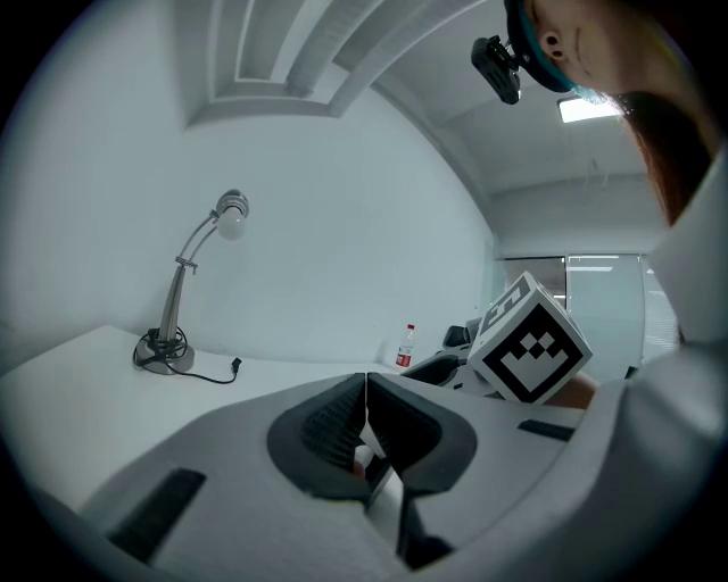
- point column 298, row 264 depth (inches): 23
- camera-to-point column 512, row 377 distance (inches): 3
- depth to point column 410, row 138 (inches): 37
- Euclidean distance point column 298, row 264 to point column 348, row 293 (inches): 9
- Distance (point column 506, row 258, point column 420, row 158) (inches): 83
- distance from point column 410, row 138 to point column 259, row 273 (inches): 50
